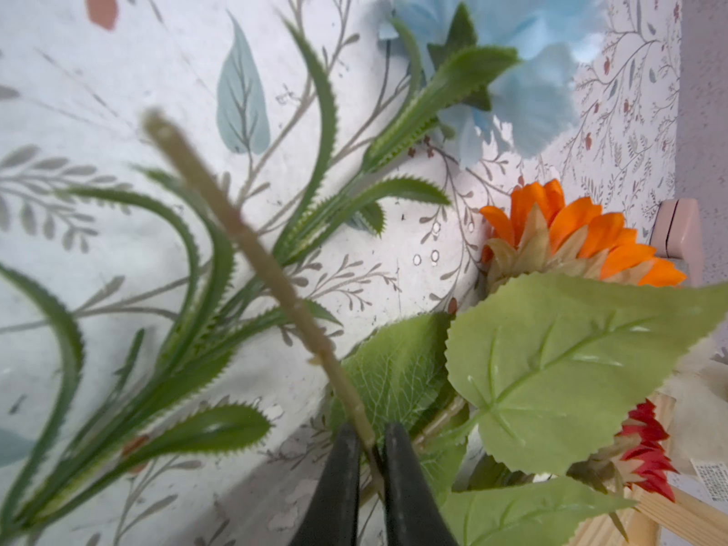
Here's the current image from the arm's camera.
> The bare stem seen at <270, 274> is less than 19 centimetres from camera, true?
yes
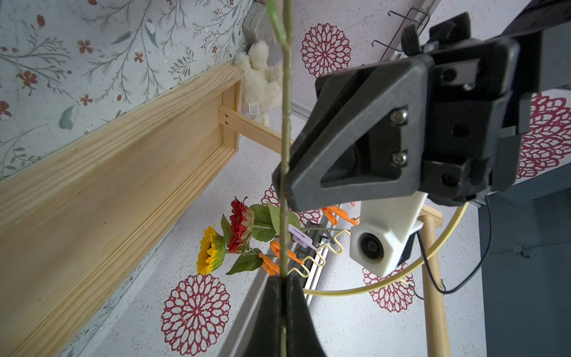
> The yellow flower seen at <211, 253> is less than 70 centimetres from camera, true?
yes
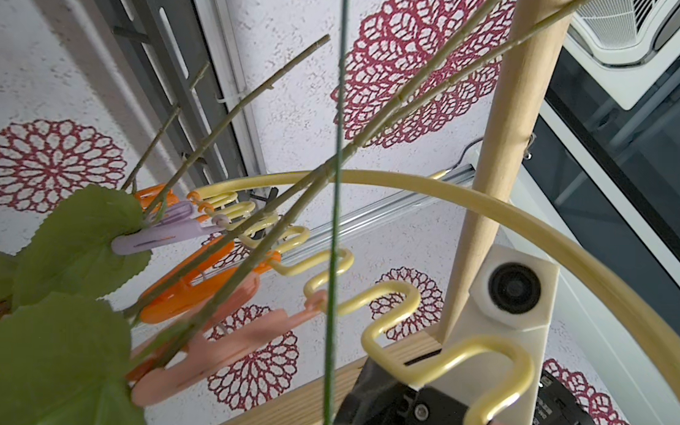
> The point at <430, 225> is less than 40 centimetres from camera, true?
no
